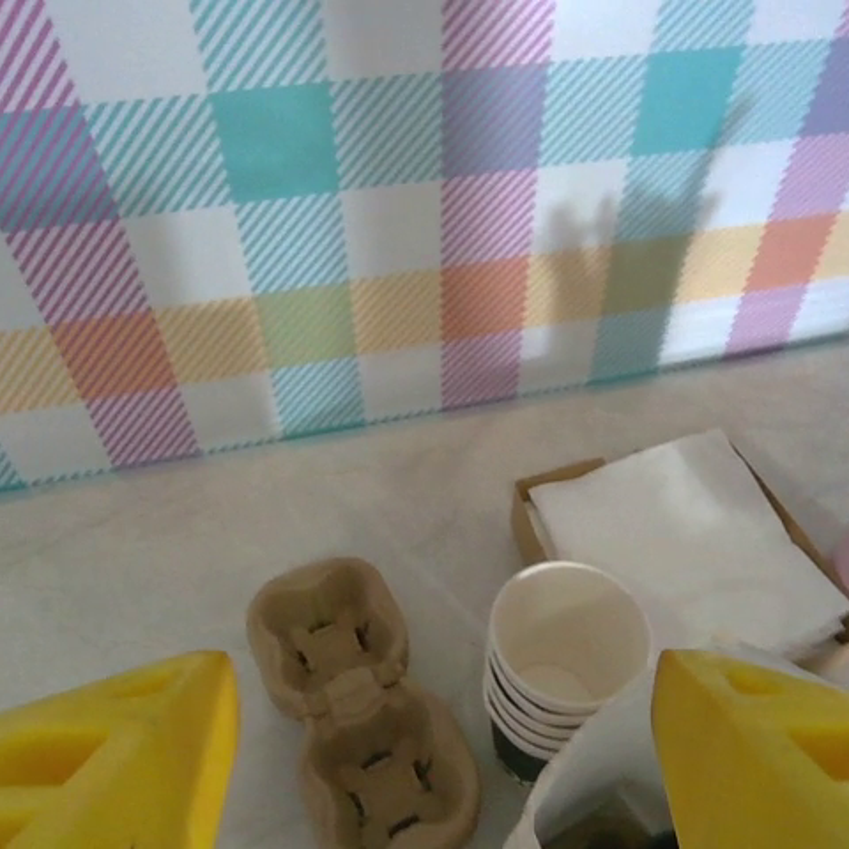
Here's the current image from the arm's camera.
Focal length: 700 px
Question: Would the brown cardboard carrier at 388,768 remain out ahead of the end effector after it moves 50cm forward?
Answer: No

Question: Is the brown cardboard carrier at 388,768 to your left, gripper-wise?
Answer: Yes

